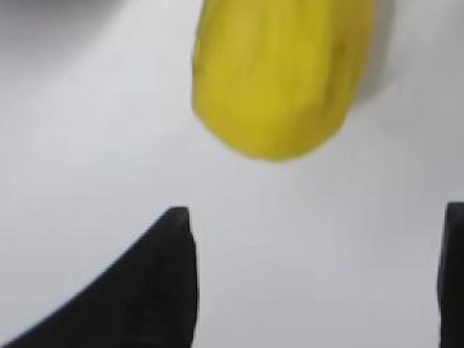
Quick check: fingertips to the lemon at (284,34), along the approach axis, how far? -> 60 mm
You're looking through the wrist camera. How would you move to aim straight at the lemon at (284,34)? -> 6 mm to the left, 24 mm up
